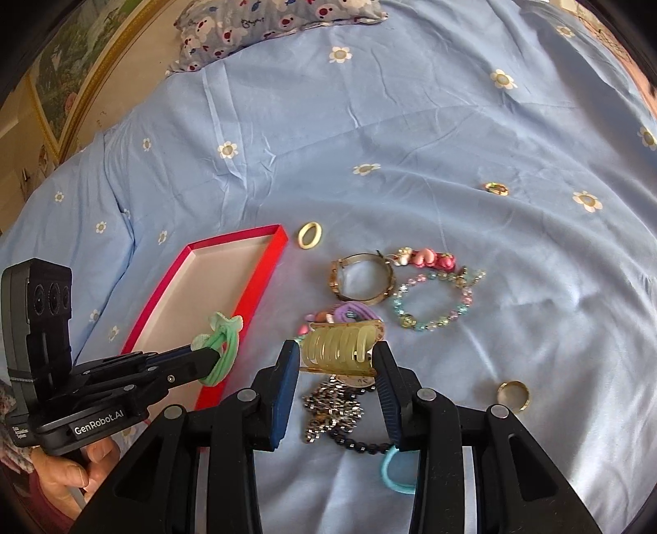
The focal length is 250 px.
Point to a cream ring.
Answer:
[310,235]

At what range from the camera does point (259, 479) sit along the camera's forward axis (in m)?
0.135

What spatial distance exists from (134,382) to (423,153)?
430 mm

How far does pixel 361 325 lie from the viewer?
130mm

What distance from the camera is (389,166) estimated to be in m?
0.363

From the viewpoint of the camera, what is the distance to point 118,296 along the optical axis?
0.532m

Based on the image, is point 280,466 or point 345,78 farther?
point 345,78

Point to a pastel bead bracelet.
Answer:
[435,300]

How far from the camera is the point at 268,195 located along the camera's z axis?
1.488 feet

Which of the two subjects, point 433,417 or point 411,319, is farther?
point 411,319

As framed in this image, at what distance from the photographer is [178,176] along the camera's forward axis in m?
0.539

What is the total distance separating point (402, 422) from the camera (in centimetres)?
7.0

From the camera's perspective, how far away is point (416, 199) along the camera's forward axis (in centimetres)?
27.8

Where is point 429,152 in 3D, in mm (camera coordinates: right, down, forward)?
(149, -202, 337)

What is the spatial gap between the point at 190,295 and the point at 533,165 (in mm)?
549

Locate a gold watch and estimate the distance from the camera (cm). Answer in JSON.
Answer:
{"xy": [361, 279], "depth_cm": 24.1}

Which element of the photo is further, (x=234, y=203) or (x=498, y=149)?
(x=234, y=203)

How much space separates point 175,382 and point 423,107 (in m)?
0.512

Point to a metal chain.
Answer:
(333, 407)

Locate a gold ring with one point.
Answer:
(513,394)

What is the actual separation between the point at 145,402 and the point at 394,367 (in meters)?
0.130

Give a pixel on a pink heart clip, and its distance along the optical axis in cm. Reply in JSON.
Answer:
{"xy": [427, 259], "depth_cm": 21.3}

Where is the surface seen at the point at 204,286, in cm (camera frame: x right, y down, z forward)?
(-19.1, 0.7, 33.9)
